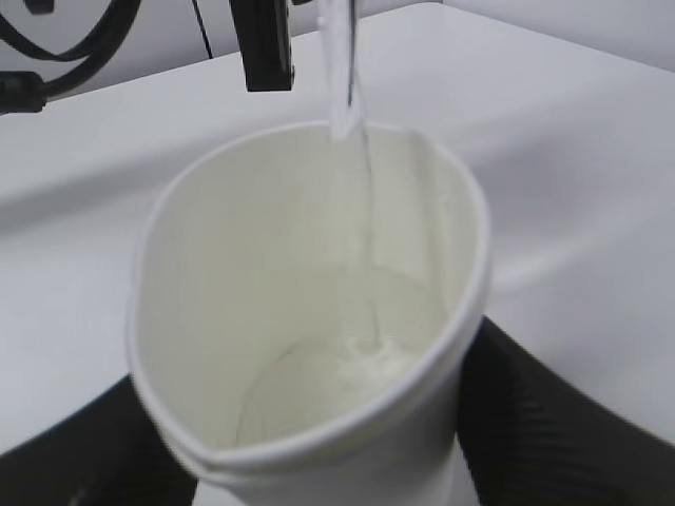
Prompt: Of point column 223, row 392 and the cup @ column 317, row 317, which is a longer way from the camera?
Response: cup @ column 317, row 317

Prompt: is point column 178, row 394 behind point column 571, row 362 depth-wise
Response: no

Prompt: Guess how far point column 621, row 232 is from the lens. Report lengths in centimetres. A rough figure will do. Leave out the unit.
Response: 29

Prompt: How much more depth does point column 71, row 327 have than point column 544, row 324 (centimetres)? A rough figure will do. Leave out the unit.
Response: 6

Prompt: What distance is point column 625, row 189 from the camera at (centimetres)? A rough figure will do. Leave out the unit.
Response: 32

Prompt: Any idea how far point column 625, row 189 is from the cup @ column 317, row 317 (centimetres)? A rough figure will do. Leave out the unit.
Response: 25

